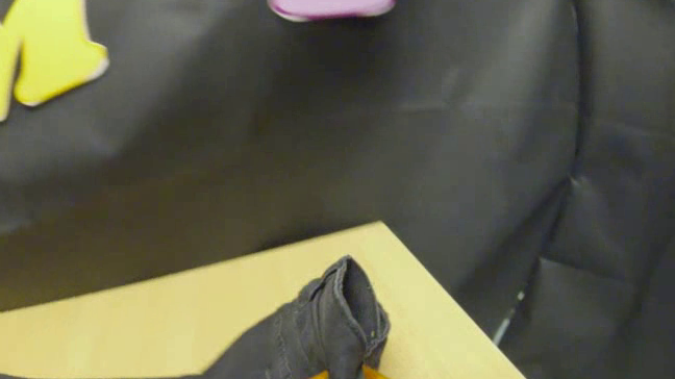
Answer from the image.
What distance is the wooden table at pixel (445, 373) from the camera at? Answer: Maybe 0.265 metres.
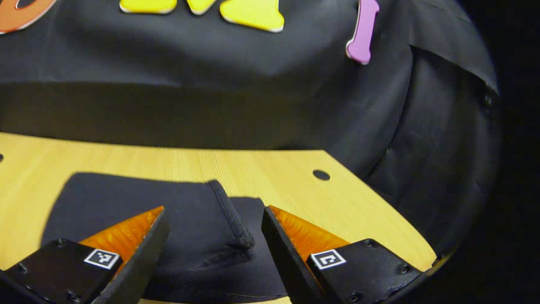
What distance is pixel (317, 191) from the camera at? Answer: Maybe 0.453 metres.
